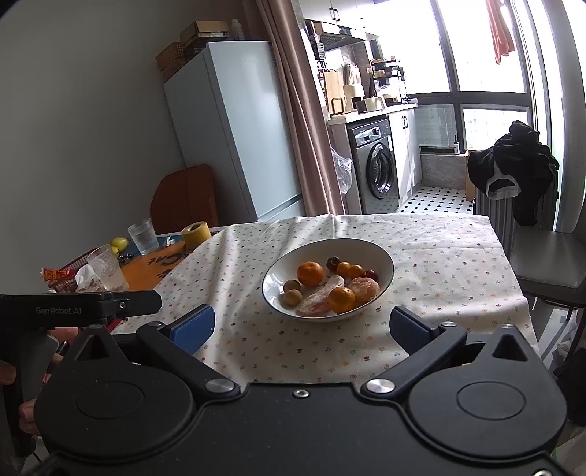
> checking depth order, pixel (x=335, y=151) or pixel (x=452, y=231) nearer the camera? Tell me briefly.
Closer: pixel (x=452, y=231)
> Which has the lower depth value, pixel (x=255, y=201) or pixel (x=493, y=253)? Tell me briefly.
Pretty sure it's pixel (x=493, y=253).
> distance camera pixel (x=175, y=24)
Report lengths in cm. Tell me briefly.
Roughly 117.5 centimeters from the viewpoint.
> In this picture, how far from the camera is pixel (x=170, y=68) in cm? Tell me briefly.
That's 115.6 centimeters.
> distance from camera to pixel (x=177, y=156) in cm? Tell me briefly.
Around 144.6 centimeters.
> distance pixel (x=175, y=24) and pixel (x=177, y=156)
Report lengths in cm. Tell me briefly.
~91.6 centimeters
